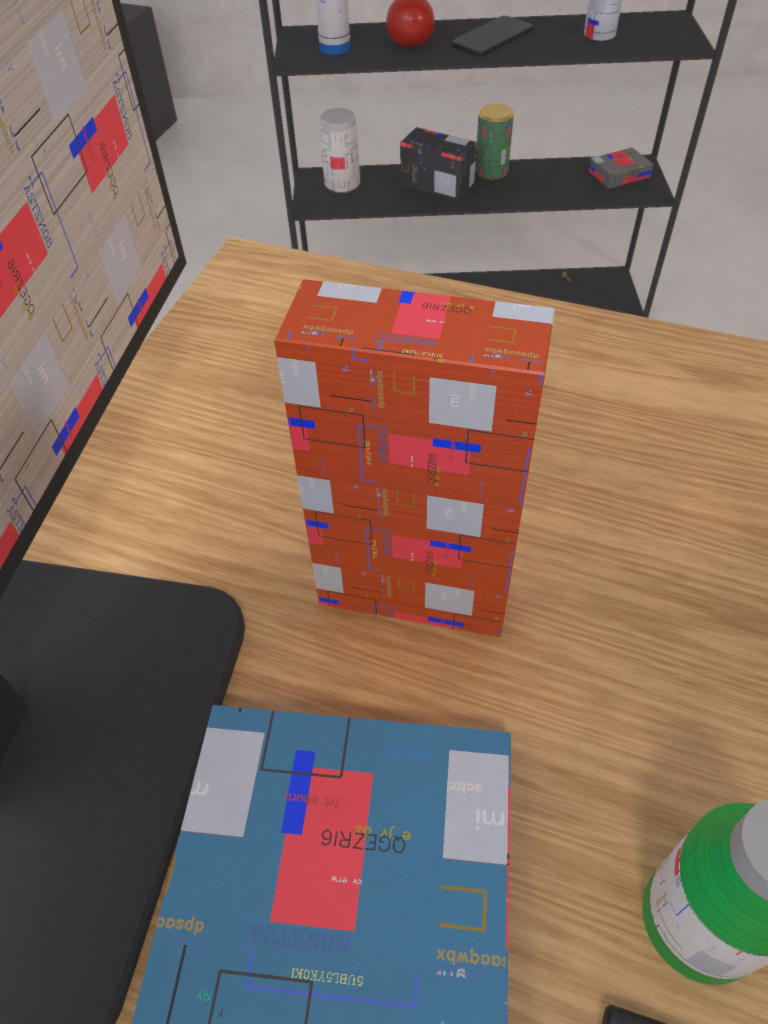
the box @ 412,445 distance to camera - 32.4 cm
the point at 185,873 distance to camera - 33.3 cm
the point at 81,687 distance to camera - 40.3 cm
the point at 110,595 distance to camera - 43.6 cm
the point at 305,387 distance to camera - 31.2 cm
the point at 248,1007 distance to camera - 30.3 cm
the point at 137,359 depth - 56.9 cm
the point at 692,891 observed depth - 28.3 cm
